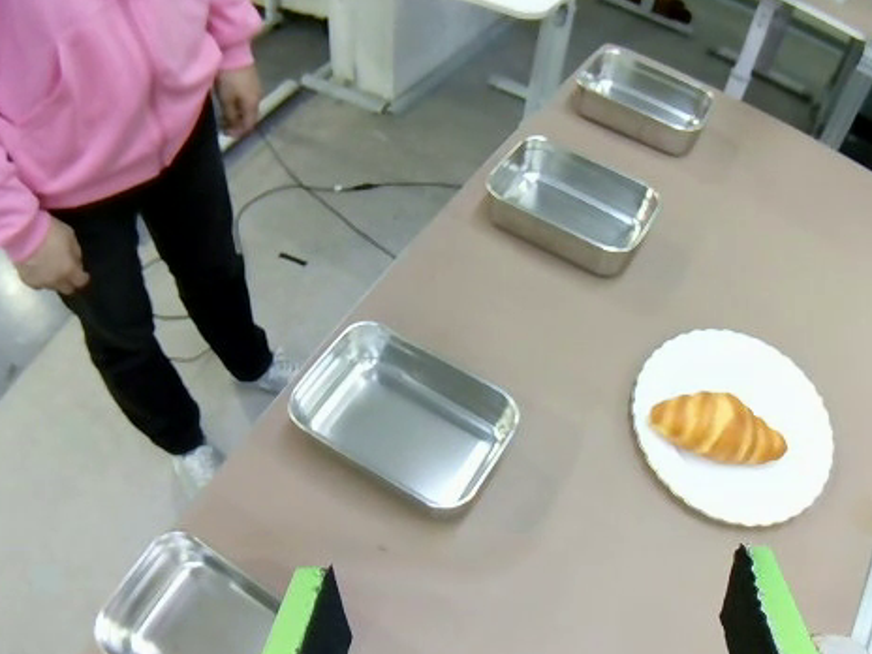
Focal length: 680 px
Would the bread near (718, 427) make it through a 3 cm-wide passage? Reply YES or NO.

NO

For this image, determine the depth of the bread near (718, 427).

about 62.2 cm

